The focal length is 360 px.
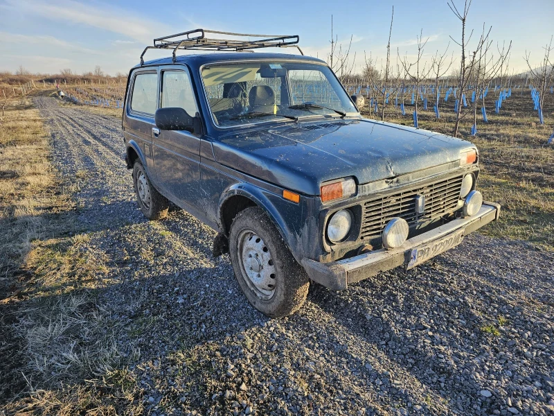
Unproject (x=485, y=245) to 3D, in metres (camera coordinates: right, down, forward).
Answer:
(2.49, 0.45, 4.37)

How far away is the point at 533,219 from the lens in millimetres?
5180

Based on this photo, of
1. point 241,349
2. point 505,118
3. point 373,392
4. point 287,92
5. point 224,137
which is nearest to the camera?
point 373,392

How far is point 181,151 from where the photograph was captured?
3.92 metres

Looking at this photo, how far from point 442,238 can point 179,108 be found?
2.56 meters

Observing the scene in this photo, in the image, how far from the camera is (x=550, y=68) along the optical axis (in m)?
16.7

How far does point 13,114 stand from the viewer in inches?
1035

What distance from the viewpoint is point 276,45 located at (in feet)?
17.2

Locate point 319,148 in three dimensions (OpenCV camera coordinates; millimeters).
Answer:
(335, -471, 2869)

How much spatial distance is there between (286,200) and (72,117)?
2511cm

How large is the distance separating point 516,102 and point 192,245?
3299 cm

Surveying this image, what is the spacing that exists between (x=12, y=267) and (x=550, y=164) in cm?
1059

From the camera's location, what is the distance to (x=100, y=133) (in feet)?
50.7

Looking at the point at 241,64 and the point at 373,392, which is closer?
the point at 373,392

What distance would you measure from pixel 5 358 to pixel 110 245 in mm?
2065

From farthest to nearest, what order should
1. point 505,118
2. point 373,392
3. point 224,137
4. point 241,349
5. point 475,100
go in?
1. point 505,118
2. point 475,100
3. point 224,137
4. point 241,349
5. point 373,392

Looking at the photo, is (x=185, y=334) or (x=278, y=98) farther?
(x=278, y=98)

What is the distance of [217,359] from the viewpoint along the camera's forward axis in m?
2.68

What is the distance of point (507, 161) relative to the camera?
906cm

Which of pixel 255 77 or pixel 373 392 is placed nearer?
pixel 373 392

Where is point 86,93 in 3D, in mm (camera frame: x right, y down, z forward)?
(-29223, -17449, 55875)

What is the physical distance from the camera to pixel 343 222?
2.61 m

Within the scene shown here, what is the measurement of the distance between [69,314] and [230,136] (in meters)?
2.16
